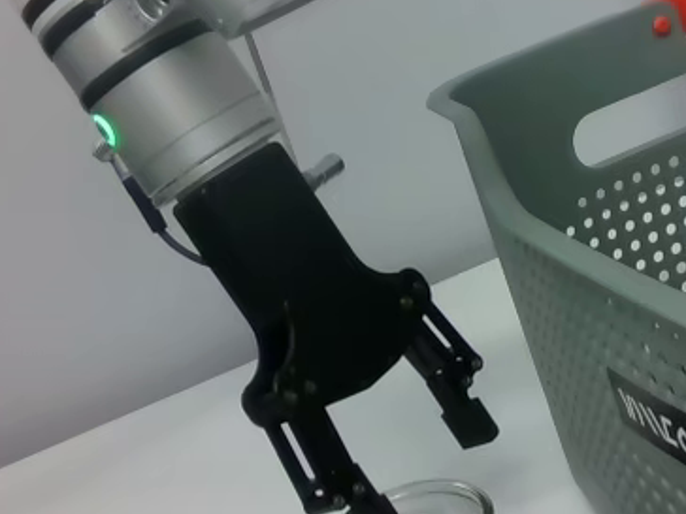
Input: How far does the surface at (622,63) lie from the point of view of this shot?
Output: 0.516 m
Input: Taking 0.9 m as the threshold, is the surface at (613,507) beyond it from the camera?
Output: nope
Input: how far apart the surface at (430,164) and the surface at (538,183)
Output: 0.338 m
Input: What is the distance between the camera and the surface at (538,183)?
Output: 0.513 m
